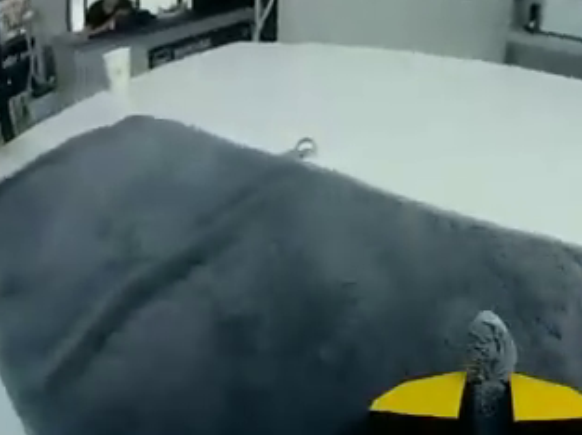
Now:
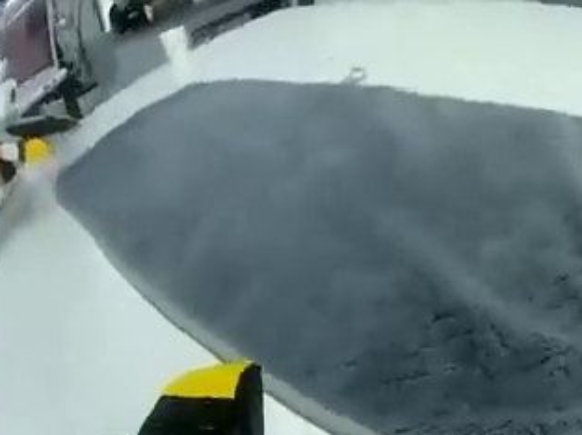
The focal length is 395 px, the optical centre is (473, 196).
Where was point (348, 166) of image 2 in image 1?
[294, 309]
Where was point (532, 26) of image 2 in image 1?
[518, 97]
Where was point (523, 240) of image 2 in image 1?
out of view
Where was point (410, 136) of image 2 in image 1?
[381, 264]
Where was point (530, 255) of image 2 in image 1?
out of view
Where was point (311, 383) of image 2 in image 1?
out of view
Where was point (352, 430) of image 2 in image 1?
out of view
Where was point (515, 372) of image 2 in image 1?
out of view
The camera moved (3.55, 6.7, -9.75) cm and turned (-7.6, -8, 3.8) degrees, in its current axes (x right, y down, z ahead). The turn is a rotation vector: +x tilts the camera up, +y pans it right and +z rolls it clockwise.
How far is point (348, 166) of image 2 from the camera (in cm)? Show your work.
Same point in image 1: (294, 309)
Lens distortion: too large to triangulate
Depth by eye ≈ 31.7 cm
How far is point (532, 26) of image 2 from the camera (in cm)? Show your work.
Same point in image 1: (518, 97)
Lens distortion: too large to triangulate
Depth by eye ≈ 69.5 cm
